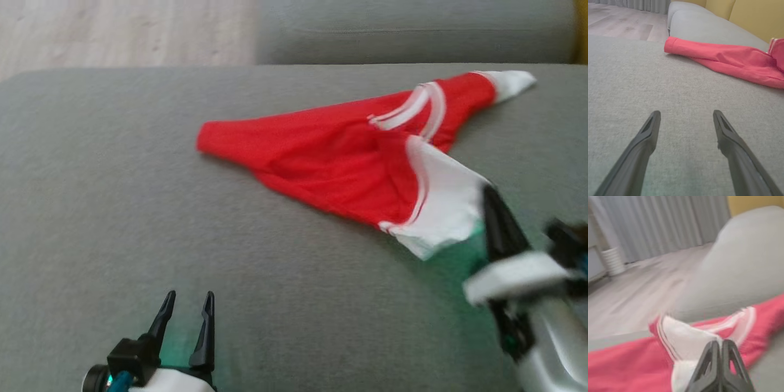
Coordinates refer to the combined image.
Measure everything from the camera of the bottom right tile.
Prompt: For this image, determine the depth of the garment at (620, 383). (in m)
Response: around 0.27 m

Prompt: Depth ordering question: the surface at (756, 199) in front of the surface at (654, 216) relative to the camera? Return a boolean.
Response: true

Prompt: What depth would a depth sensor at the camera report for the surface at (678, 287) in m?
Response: around 1.95 m

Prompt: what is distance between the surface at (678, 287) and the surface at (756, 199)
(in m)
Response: around 1.33 m

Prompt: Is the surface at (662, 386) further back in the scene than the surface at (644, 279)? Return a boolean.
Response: false

